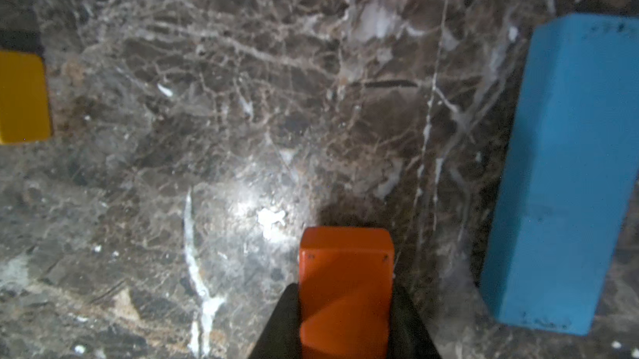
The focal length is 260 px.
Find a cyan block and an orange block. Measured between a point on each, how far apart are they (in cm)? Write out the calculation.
Cyan block: pixel (600, 60), depth ≈ 6.7 cm
Orange block: pixel (346, 258), depth ≈ 8.0 cm
Difference across the image ≈ 8.4 cm
Depth difference = 8.0 − 6.7 = 1.3 cm
Straight-line distance = √(difference across the image² + depth difference²) = √(8.4² + 1.3²) = 8.5 cm
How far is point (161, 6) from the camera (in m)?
0.090
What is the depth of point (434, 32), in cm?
8.3
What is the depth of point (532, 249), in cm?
7.8
